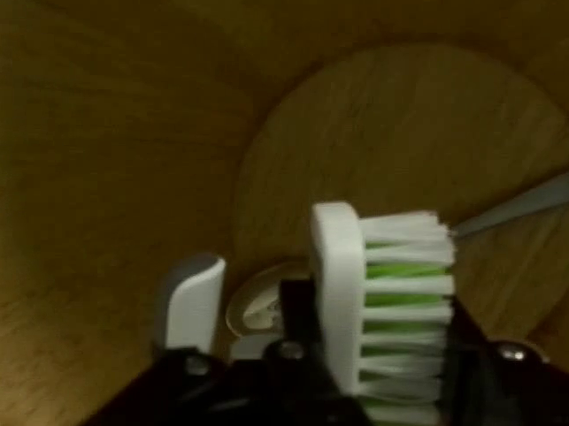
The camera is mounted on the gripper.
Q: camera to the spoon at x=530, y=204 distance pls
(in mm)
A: 281 millimeters.
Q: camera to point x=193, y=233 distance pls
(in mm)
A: 275 millimeters.
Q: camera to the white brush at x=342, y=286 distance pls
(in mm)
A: 154 millimeters.
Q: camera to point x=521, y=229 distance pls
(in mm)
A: 287 millimeters.
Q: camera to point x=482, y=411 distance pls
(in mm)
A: 124 millimeters.
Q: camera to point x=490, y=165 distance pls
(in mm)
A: 281 millimeters.
